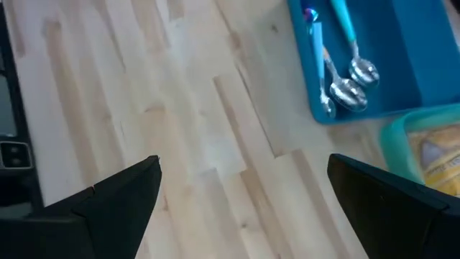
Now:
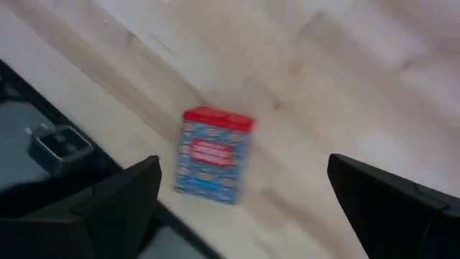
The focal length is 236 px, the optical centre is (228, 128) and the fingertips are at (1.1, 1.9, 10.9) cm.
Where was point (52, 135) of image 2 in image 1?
[10, 145]
